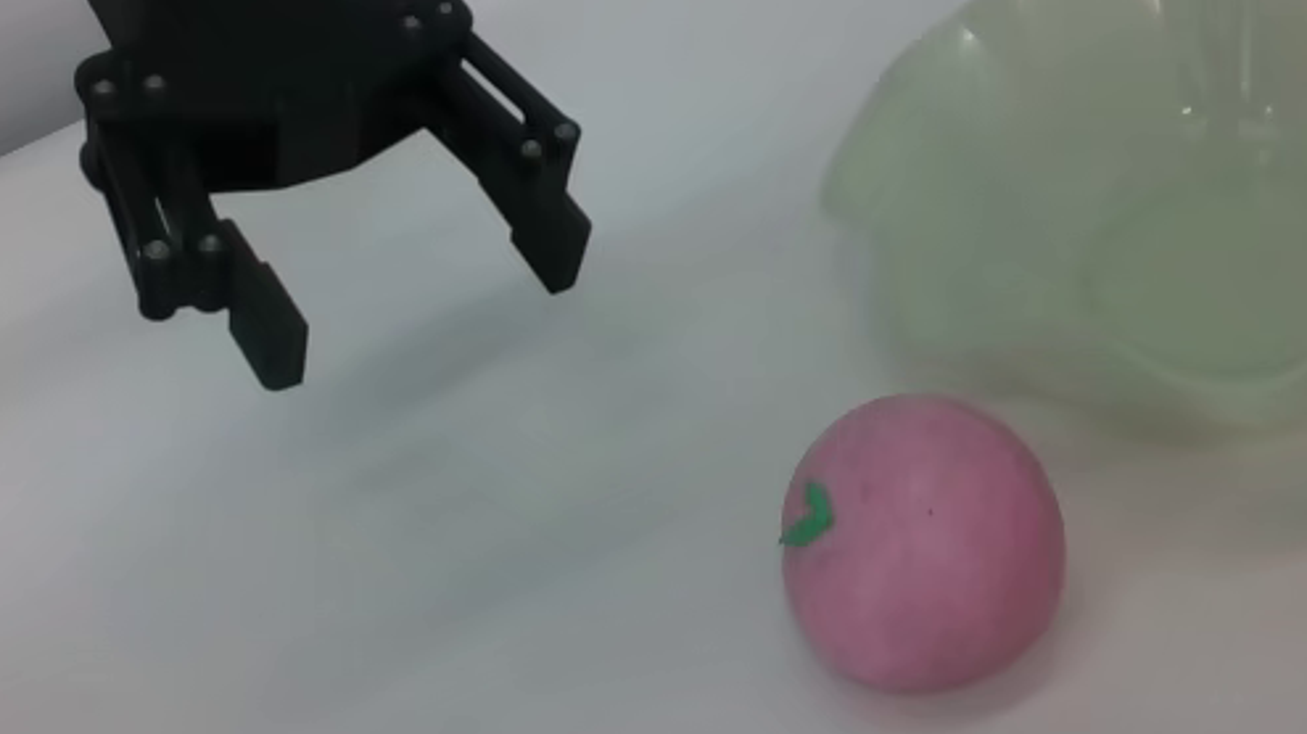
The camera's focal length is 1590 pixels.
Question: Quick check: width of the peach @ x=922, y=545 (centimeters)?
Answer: 6.2 cm.

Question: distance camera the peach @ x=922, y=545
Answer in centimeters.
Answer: 33.9 cm.

